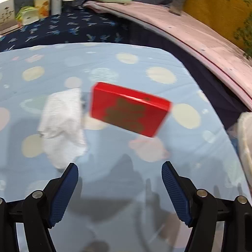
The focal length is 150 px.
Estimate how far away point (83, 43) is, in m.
0.329
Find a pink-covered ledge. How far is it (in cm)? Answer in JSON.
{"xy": [204, 36], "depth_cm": 50.8}
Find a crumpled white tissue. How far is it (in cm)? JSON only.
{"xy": [65, 124], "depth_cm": 16.6}
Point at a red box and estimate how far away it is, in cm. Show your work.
Location: (130, 110)
Opposite edges: (91, 97), (163, 120)
Span in pixels = √((163 − 91)² + (120 − 97)²) = 76 px
Actual span ≈ 8.8 cm
Distance from the camera = focal length × actual span ÷ span in pixels = 150 × 8.8 ÷ 76 = 17.4 cm
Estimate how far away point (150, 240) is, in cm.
11.9
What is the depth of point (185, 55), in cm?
50.1
